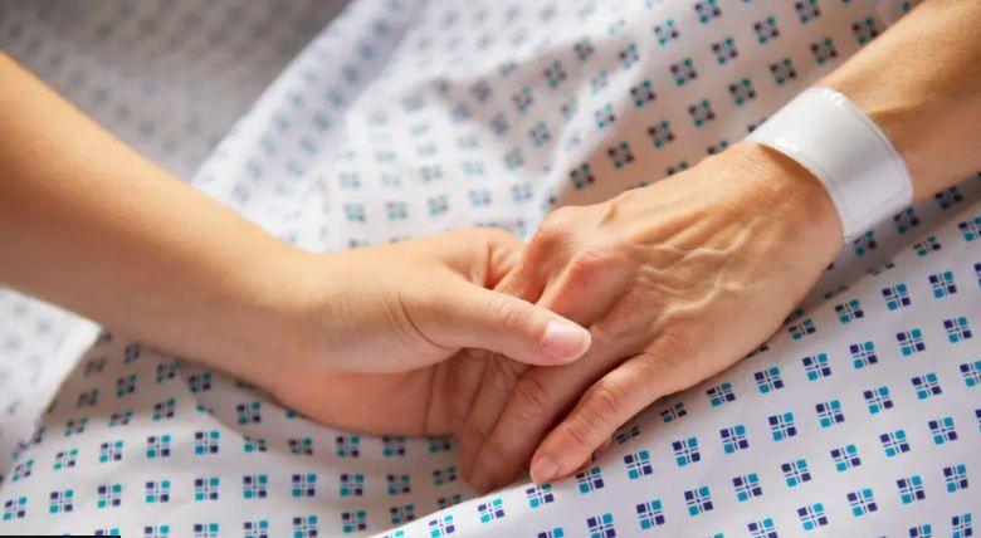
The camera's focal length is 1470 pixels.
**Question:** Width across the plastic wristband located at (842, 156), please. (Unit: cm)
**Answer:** 2.9 cm

